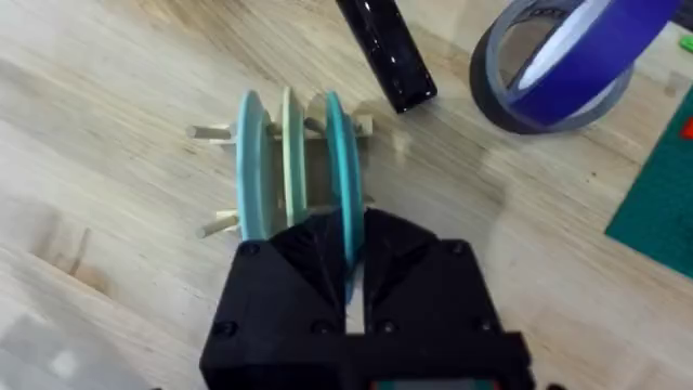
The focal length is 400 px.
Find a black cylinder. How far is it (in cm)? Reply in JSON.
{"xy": [384, 50], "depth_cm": 27.3}
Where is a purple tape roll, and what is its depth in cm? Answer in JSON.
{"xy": [574, 54], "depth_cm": 18.7}
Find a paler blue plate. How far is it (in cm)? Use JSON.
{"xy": [250, 163], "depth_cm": 21.2}
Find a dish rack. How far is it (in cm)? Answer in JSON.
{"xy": [217, 132], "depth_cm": 28.7}
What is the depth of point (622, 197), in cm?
30.3
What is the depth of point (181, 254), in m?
0.332
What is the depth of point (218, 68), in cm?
31.7
